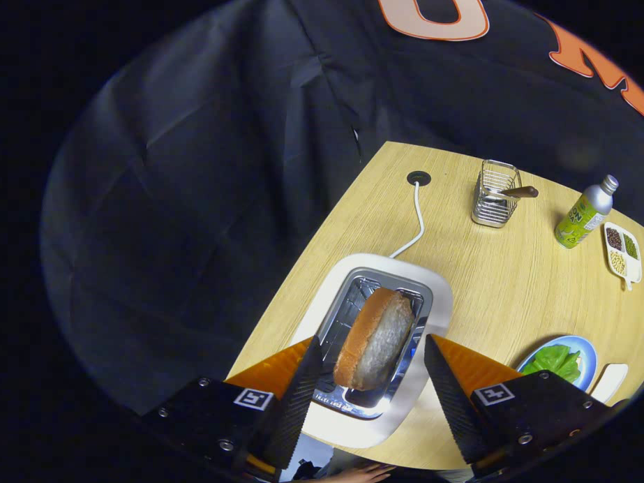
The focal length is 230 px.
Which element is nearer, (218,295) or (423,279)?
(423,279)

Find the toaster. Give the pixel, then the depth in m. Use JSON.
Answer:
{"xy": [375, 351], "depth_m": 0.123}

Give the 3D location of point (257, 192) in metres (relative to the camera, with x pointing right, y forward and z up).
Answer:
(-0.214, 0.705, 0.179)

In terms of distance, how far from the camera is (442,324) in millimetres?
157

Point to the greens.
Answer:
(556, 361)

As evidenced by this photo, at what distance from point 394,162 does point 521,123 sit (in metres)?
0.384

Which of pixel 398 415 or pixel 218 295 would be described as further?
pixel 218 295

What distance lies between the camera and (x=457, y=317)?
287 mm

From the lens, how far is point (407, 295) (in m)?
0.185

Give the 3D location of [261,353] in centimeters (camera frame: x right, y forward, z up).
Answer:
(-12.1, 35.9, -22.6)

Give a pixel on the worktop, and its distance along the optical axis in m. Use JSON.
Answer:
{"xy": [504, 280], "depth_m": 0.285}

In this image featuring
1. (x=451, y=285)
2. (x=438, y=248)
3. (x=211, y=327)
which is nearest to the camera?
(x=451, y=285)

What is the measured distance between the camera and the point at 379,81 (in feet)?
1.865

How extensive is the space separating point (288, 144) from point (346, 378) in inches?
30.53

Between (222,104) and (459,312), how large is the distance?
30.15 inches

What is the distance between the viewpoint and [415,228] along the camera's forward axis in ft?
1.328

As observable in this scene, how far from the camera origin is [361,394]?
0.143 meters

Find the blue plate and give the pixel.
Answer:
[587, 351]

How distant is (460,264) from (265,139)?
2.196 feet

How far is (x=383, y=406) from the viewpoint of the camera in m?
0.130

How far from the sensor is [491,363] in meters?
0.074
